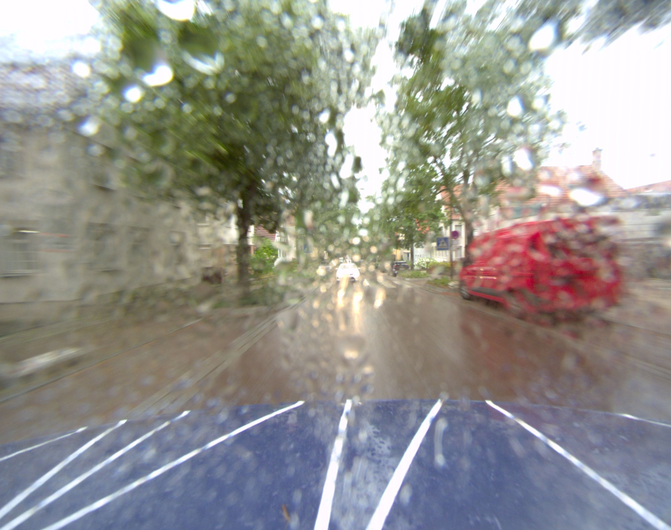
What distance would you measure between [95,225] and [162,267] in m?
3.40

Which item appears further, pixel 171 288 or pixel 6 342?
pixel 171 288

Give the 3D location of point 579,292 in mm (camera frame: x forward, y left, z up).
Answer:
(5596, -5320, -600)

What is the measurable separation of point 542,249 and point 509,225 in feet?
59.5

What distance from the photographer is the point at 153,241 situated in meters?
11.2

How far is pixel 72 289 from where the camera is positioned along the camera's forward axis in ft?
25.7

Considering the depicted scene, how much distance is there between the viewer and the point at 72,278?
7848mm

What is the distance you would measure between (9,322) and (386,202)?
14.1m

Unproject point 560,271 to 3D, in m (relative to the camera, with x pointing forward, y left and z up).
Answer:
(5.65, -4.93, -0.14)

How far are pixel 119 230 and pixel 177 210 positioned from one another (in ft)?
12.2

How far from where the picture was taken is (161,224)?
1175 cm

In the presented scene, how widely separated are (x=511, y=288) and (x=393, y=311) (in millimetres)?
3547

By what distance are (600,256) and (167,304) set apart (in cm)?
1280

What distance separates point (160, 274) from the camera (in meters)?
11.5

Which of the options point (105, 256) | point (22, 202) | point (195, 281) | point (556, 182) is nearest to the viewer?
point (22, 202)

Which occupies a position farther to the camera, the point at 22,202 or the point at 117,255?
the point at 117,255

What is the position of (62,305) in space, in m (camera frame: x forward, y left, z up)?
(7.77, 7.32, -1.09)

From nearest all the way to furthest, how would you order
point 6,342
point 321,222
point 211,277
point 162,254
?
1. point 6,342
2. point 162,254
3. point 211,277
4. point 321,222

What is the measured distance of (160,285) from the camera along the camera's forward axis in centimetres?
1156

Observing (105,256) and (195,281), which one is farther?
(195,281)

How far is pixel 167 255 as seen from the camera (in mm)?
12076

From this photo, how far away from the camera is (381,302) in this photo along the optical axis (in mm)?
10994

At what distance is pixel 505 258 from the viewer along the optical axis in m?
7.03
